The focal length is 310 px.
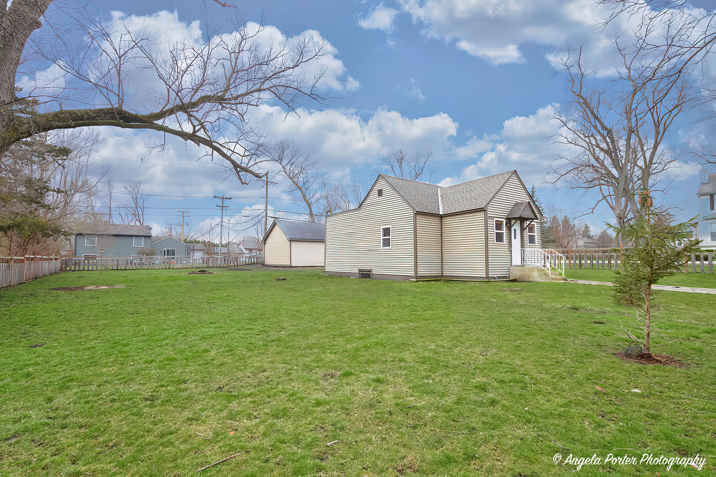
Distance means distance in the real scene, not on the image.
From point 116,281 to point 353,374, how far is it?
1785 centimetres

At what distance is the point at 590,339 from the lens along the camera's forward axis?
601 cm

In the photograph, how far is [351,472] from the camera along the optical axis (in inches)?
95.7

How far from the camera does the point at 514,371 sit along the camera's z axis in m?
4.48

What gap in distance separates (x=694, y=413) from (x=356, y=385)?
12.0 feet

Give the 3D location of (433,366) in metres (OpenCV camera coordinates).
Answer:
(1.15, 1.93, 4.70)

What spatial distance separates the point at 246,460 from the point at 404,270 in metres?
14.9

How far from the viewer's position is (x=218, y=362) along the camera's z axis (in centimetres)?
487

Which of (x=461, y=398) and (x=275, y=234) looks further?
(x=275, y=234)

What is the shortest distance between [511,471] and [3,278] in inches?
728

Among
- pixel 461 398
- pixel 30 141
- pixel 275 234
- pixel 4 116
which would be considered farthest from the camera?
pixel 275 234

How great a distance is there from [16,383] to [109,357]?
3.58ft

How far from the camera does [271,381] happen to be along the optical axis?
4.20 metres

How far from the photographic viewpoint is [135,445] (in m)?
2.77

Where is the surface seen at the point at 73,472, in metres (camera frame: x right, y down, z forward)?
(-2.22, 1.83, 2.43)

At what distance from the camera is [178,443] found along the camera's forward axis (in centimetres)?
281

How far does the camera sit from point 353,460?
2.58m

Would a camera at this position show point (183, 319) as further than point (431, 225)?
No

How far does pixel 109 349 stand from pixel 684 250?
31.2ft

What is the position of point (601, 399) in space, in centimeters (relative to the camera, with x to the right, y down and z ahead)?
(284, 188, 363)

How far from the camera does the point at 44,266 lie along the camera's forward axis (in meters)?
19.0

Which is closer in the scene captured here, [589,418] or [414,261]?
[589,418]

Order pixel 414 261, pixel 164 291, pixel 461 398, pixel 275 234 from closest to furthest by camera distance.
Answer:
pixel 461 398, pixel 164 291, pixel 414 261, pixel 275 234
